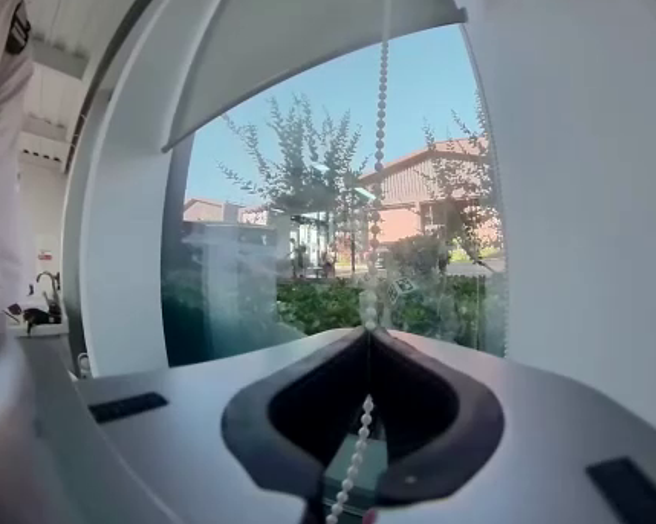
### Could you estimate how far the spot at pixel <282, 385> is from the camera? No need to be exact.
Around 7 cm

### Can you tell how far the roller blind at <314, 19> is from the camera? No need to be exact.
Around 29 cm

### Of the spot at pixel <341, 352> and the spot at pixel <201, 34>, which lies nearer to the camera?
The spot at pixel <341, 352>

